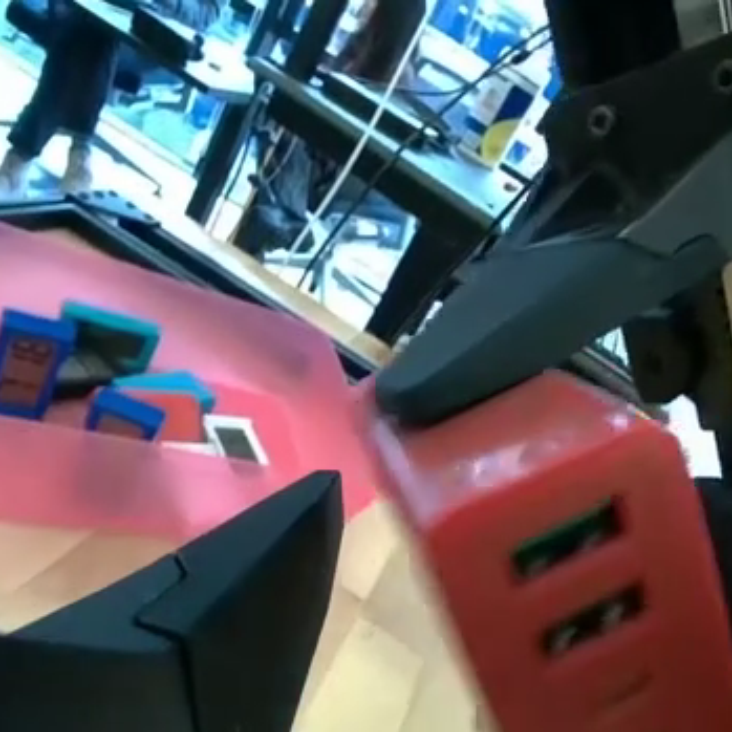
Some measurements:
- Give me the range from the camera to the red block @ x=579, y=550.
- 7.5 centimetres
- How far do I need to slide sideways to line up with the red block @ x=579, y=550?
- Right by 0.5 centimetres
